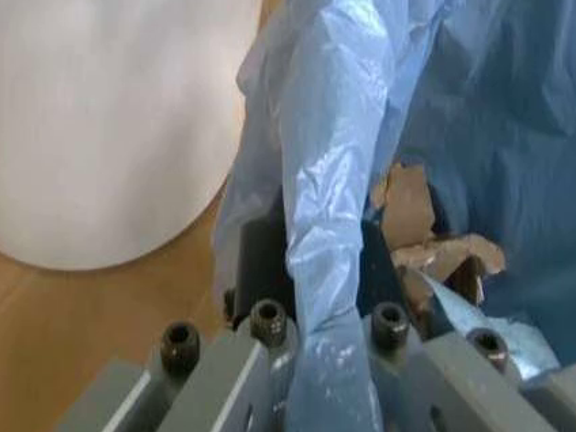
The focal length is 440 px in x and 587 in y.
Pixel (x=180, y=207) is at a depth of 16.9 in.
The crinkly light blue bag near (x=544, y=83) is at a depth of 8.2 in.
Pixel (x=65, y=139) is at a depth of 11.7 in.
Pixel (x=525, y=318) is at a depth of 9.9 in.
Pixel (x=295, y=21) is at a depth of 4.7 in.
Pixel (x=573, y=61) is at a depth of 7.8 in.
